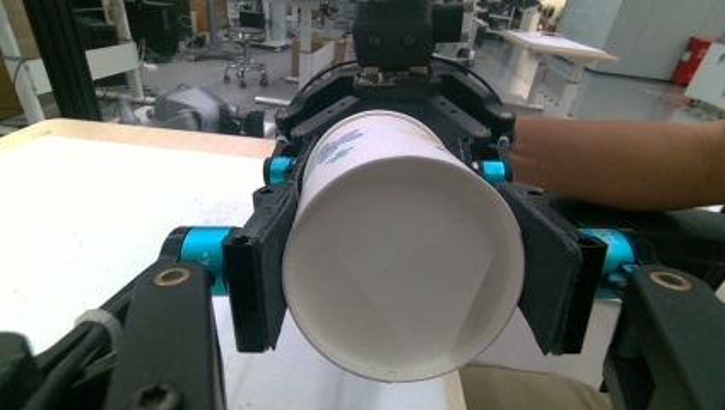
Question: What is the distance between the camera and point (21, 163)?
Answer: 0.429 meters

Question: So how far away from us is point (676, 234) in this picture?
Answer: 0.309 meters

Question: Please tell me whether point (77, 229) or point (551, 342) is farther from the camera.
Answer: point (77, 229)

Question: Which is nearest the camera out of point (111, 246) and point (151, 29)?
Answer: point (111, 246)

